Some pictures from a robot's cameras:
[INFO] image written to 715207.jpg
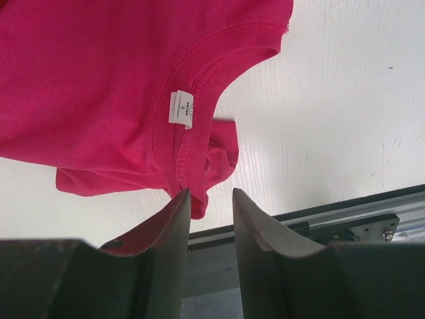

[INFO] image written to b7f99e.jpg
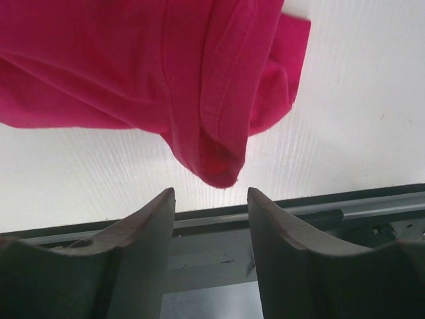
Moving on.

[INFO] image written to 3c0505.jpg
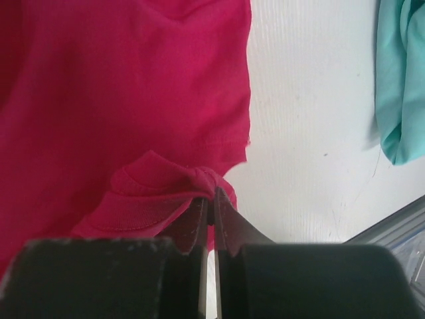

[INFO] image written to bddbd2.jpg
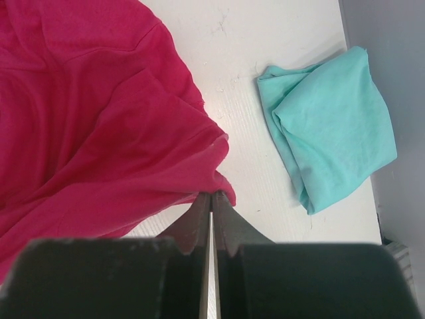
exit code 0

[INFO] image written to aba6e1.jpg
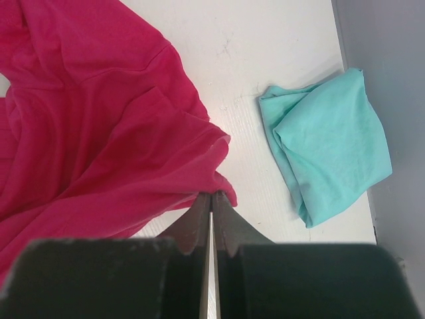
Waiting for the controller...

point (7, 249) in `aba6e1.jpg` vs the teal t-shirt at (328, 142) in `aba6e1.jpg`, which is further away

the teal t-shirt at (328, 142) in `aba6e1.jpg`

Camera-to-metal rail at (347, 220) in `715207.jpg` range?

about 15.1 inches

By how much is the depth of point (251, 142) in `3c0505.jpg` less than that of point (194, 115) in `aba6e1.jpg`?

2.8 inches

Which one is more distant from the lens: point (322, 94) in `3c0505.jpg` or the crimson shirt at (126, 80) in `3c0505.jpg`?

point (322, 94) in `3c0505.jpg`

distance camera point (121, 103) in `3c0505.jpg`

about 6.5 inches

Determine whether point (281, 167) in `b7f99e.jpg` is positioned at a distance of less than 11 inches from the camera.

yes

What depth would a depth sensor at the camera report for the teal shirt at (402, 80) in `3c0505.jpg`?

about 9.5 inches

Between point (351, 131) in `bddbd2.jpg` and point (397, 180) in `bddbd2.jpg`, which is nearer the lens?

point (351, 131) in `bddbd2.jpg`

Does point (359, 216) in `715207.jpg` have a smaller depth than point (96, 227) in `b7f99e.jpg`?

no

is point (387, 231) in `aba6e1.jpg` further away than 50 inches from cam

no

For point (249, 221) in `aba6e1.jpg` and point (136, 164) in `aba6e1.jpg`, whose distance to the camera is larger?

point (249, 221) in `aba6e1.jpg`

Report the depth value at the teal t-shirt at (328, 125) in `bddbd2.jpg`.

about 14.2 inches

